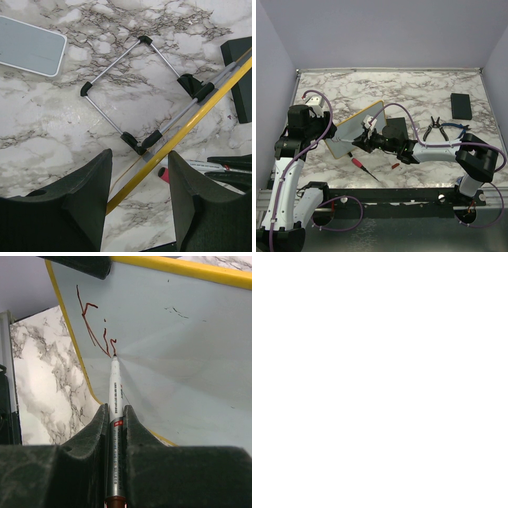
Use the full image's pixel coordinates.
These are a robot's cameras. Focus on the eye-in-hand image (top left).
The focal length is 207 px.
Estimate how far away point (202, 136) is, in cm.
38.7
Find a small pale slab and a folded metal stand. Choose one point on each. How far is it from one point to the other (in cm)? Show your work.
Small pale slab: at (24, 44), depth ≈ 30.8 cm
Folded metal stand: at (191, 85), depth ≈ 37.1 cm
Gap in the image plane ≈ 27.0 cm
Depth gap = 37.1 - 30.8 = 6.3 cm
Total distance = √(gap in the image plane² + depth gap²) = √(27.0² + 6.3²) = 27.7 cm
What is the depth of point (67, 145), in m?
0.33
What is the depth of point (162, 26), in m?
0.38
